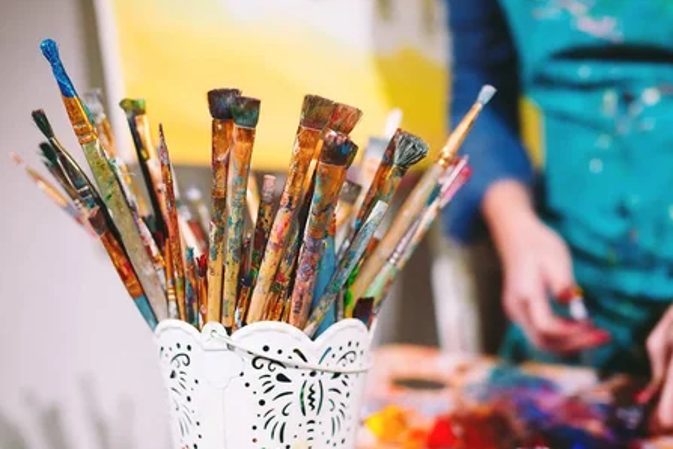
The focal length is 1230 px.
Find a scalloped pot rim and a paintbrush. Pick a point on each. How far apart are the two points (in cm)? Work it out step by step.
Scalloped pot rim: at (261, 327), depth: about 71.3 cm
Paintbrush: at (107, 181), depth: about 70.9 cm
Gap in the image plane: about 12.2 cm
Depth gap = 71.3 - 70.9 = 0.4 cm
Total distance = sqrt(gap in the image plane^2 + depth gap^2) = sqrt(12.2^2 + 0.4^2) = 12.2 cm
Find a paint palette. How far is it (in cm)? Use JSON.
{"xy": [560, 421], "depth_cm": 105.8}
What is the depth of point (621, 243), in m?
1.20
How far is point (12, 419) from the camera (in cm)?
84.4
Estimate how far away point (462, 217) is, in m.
1.31
